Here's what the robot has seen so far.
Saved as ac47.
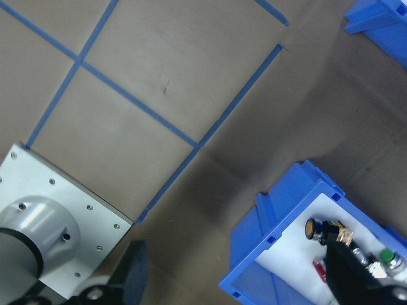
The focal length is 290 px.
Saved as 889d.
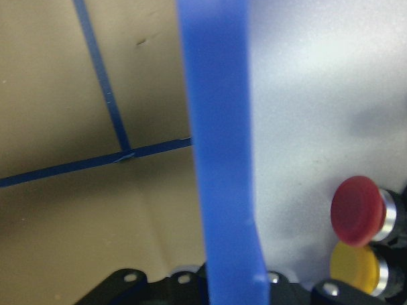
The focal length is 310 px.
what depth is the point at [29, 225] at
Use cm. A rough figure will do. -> About 36 centimetres.
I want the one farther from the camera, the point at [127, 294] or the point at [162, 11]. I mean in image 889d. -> The point at [162, 11].
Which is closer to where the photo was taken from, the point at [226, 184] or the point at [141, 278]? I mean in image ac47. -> The point at [141, 278].
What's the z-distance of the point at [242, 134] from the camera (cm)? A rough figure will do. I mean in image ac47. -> About 49 centimetres.
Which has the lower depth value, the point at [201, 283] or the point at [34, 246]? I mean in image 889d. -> The point at [201, 283].
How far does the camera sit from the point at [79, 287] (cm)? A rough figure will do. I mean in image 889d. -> About 39 centimetres.
